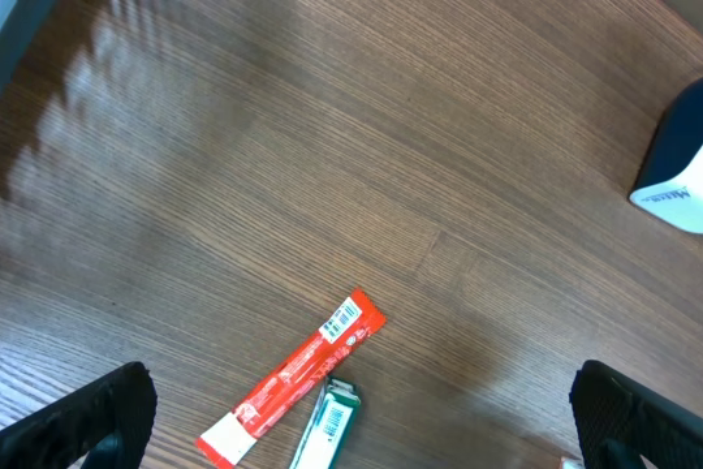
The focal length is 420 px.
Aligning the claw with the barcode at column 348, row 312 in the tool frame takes 1.2cm to the left and 11.5cm down.
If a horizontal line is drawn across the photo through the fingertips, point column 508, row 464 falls below it.
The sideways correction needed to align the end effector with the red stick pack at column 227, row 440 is 9.5cm to the left.
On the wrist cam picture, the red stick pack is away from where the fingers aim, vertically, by 18.4cm down.
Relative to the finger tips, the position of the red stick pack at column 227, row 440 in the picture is lower.
